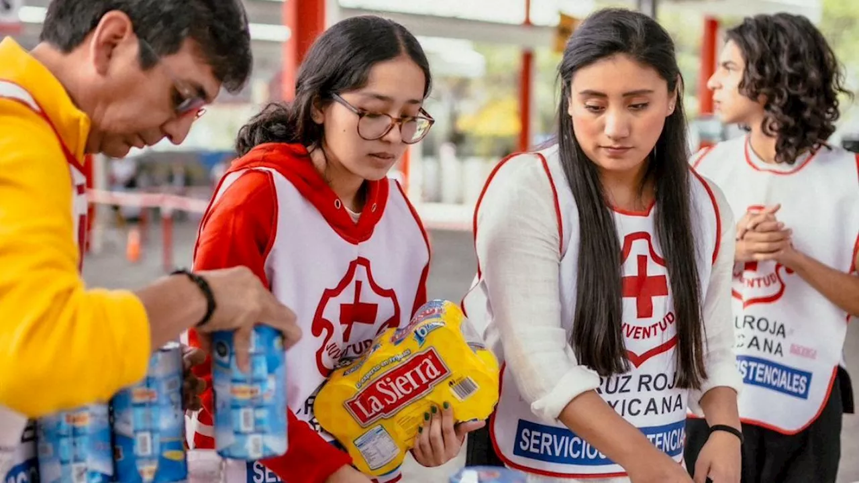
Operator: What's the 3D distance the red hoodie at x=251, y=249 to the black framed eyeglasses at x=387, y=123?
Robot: 0.9 ft
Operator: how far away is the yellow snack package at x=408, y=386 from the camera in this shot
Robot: 6.3 ft
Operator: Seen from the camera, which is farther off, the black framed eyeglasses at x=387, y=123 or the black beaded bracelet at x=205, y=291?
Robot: the black framed eyeglasses
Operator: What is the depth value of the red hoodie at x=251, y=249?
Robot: 6.4 ft
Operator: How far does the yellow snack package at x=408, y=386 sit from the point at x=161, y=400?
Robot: 1.3 ft
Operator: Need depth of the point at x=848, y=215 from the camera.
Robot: 8.5 ft
